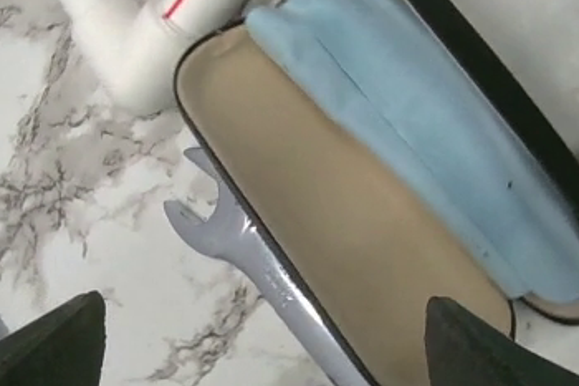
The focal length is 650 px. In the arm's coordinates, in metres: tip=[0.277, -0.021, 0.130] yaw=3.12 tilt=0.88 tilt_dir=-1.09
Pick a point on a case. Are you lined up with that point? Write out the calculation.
Case: pixel (363, 246)
Going straight down, the gripper lands at: (410, 251)
Error right in the image ≈ -0.015 m
Error up in the image ≈ 0.002 m
Image right, in the arm's axes = (cos(yaw), sin(yaw)) = (cos(3.12), sin(3.12)) = (-1.000, 0.022)
Image up, in the arm's axes = (-sin(yaw), cos(yaw)) = (-0.022, -1.000)
Move = error right × image right + error up × image up = -0.015 × (-1.000, 0.022) + 0.002 × (-0.022, -1.000) = (0.015, -0.002) m
Target = tip + move = (0.277, -0.021) + (0.015, -0.002) = (0.292, -0.023) m
Length of the move = √(0.015² + (-0.002)²) = 0.015 m
Lined up (within 0.02 m)? 0.015 < 0.02, so yes
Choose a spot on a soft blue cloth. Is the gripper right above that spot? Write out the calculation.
Soft blue cloth: pixel (344, 37)
Going straight down, the gripper lands at: (410, 251)
Error right in the image ≈ -0.027 m
Error up in the image ≈ 0.076 m
Image right, in the arm's axes = (cos(yaw), sin(yaw)) = (cos(3.12), sin(3.12)) = (-1.000, 0.022)
Image up, in the arm's axes = (-sin(yaw), cos(yaw)) = (-0.022, -1.000)
Move = error right × image right + error up × image up = -0.027 × (-1.000, 0.022) + 0.076 × (-0.022, -1.000) = (0.025, -0.077) m
Target = tip + move = (0.277, -0.021) + (0.025, -0.077) = (0.302, -0.098) m
Length of the move = √(0.025² + (-0.077)²) = 0.081 m
Lined up (within 0.02 m)? 0.081 ≥ 0.02, so no
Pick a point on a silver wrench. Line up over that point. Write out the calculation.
Silver wrench: pixel (230, 237)
Going straight down, the gripper lands at: (410, 251)
Error right in the image ≈ -0.088 m
Error up in the image ≈ -0.003 m
Image right, in the arm's axes = (cos(yaw), sin(yaw)) = (cos(3.12), sin(3.12)) = (-1.000, 0.022)
Image up, in the arm's axes = (-sin(yaw), cos(yaw)) = (-0.022, -1.000)
Move = error right × image right + error up × image up = -0.088 × (-1.000, 0.022) + (-0.003) × (-0.022, -1.000) = (0.088, 0.001) m
Target = tip + move = (0.277, -0.021) + (0.088, 0.001) = (0.365, -0.020) m
Length of the move = √(0.088² + 0.001²) = 0.088 m
Lined up to begin with (within 0.02 m)? 0.088 ≥ 0.02, so no
